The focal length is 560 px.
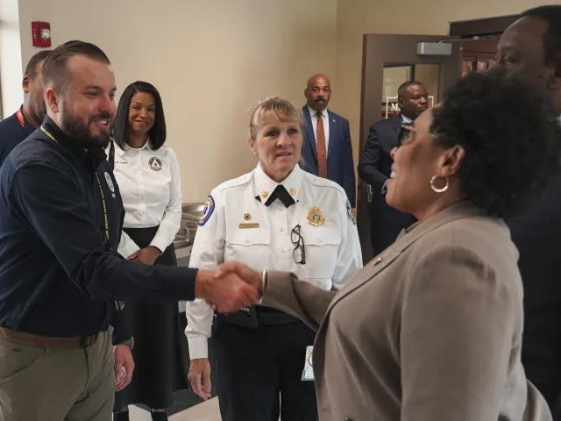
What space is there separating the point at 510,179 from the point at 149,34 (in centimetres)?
363

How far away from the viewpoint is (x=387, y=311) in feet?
3.24

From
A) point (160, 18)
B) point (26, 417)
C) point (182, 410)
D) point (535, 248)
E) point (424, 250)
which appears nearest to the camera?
point (424, 250)

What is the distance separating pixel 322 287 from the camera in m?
1.87

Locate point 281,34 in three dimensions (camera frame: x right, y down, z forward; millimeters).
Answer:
(12, -1608, 5152)

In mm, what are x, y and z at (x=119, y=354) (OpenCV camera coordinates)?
(-544, 488, 1903)

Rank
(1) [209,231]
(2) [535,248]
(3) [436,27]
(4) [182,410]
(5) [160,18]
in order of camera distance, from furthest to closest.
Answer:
(3) [436,27] > (5) [160,18] > (4) [182,410] > (1) [209,231] > (2) [535,248]

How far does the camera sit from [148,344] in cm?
278

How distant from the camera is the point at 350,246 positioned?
1.97 meters

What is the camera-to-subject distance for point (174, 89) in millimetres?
4340

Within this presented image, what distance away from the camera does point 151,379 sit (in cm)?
276

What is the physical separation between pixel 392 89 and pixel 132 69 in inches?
99.1

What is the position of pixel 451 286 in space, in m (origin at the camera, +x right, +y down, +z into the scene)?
(0.27, 0.12, 0.88)

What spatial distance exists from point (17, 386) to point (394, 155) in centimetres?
118

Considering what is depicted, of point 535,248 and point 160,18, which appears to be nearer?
point 535,248

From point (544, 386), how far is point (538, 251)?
319mm

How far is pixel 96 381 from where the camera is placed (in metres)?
1.71

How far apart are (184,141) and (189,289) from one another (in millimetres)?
3086

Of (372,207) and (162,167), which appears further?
(372,207)

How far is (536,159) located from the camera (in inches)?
38.0

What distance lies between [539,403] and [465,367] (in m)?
0.35

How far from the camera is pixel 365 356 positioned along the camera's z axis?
40.5 inches

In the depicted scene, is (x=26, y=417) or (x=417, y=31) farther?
(x=417, y=31)
